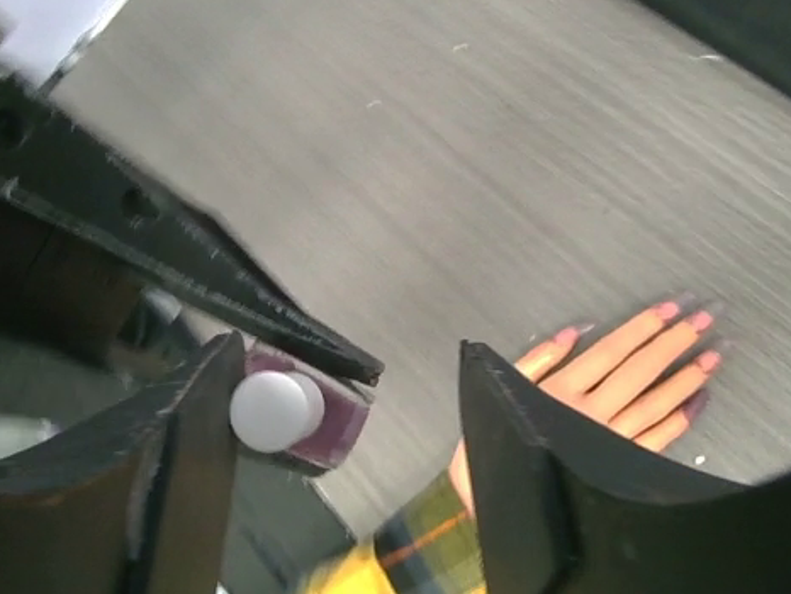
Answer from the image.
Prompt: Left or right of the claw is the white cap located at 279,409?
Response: Left

